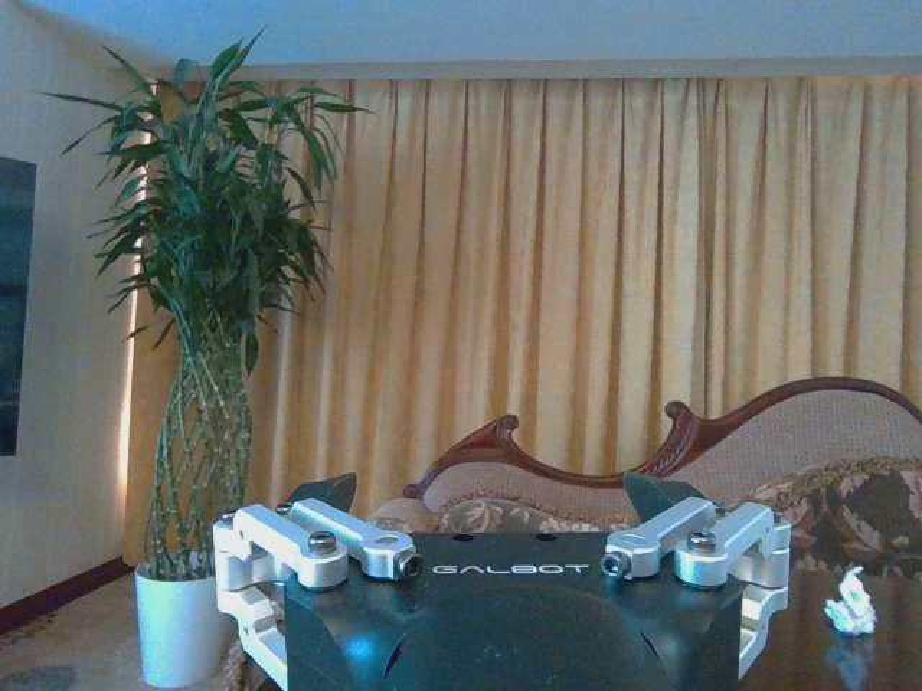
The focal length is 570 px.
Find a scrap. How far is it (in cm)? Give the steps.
Position in the image: (850, 603)
Endpoints: (824, 612), (871, 597)
Apparent size = √((871 - 824)² + (612 - 597)²) = 49 px
Actual size ≈ 4.5 cm
Distance = focal length · actual size / apparent size = 570 · 4.5 / 49 = 52.3 cm
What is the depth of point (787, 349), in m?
2.342
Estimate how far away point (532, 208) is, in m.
2.459
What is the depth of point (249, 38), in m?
2.183
